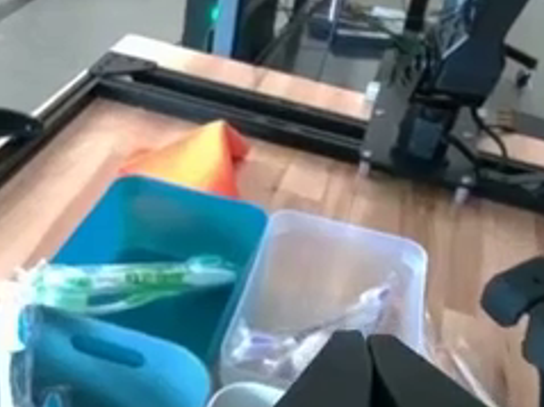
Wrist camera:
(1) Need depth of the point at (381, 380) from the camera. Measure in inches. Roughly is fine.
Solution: 3 inches
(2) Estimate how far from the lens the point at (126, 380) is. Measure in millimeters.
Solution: 452 millimeters
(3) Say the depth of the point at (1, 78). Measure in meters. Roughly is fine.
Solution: 2.65 meters
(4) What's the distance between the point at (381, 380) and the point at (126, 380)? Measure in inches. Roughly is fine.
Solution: 15 inches
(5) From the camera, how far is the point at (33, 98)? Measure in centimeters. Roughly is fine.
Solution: 257 centimeters
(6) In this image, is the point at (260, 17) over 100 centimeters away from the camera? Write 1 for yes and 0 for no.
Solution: 1
